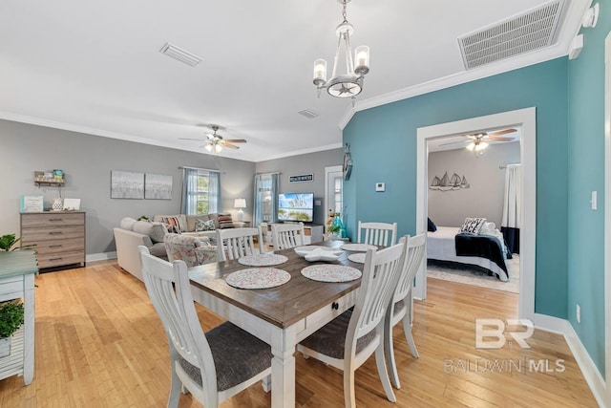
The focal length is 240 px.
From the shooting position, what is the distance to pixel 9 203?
402 centimetres

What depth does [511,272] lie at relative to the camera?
4.00 meters

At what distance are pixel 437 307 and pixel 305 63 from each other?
3.00m

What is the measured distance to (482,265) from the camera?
150 inches

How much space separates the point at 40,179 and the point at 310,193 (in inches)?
203

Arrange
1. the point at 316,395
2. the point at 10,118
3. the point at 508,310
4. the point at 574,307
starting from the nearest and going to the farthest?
the point at 316,395, the point at 574,307, the point at 508,310, the point at 10,118

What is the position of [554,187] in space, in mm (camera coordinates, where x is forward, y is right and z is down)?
(2225, 2289, -149)

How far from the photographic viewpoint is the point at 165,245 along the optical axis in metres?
3.21

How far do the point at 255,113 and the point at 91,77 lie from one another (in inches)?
77.4

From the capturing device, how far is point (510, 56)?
7.70 feet

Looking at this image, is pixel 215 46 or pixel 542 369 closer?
pixel 542 369

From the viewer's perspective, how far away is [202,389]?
1.01 meters

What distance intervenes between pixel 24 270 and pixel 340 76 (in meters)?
2.32

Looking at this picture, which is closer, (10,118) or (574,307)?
(574,307)

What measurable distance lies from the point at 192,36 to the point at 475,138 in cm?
480

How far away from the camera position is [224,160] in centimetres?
698

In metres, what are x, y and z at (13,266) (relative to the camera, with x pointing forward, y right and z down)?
(1.53, -1.84, 0.39)

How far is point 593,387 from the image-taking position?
1.52m

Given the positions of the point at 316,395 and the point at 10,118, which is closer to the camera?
the point at 316,395

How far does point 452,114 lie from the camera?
2748mm

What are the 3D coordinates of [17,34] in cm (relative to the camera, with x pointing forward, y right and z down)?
(204, -243, -142)

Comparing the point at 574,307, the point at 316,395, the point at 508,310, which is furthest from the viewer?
the point at 508,310

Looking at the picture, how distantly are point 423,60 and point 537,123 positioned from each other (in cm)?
123
